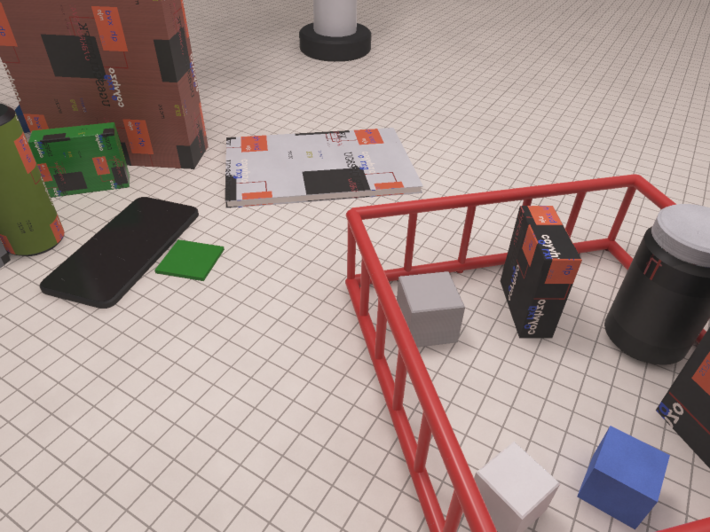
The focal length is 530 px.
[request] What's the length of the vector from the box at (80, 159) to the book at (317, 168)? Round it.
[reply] About 26 cm.
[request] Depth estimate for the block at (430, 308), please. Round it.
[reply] About 40 cm.
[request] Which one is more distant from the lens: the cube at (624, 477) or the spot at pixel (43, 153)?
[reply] The spot at pixel (43, 153).
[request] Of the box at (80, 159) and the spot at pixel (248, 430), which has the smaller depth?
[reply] The spot at pixel (248, 430).
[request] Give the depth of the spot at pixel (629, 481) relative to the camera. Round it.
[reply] About 31 cm.
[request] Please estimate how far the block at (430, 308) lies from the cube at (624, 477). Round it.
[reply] About 16 cm.
